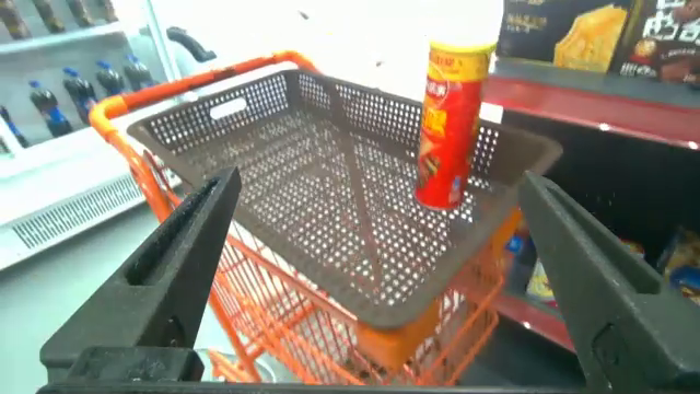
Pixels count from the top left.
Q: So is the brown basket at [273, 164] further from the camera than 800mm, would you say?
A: no
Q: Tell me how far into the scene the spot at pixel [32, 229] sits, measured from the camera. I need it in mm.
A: 1383mm
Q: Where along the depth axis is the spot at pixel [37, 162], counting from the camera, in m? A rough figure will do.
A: 1.33m
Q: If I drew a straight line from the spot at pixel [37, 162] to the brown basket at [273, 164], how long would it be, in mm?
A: 1300mm
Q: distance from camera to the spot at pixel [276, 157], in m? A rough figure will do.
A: 0.59m
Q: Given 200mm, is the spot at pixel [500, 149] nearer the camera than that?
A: no
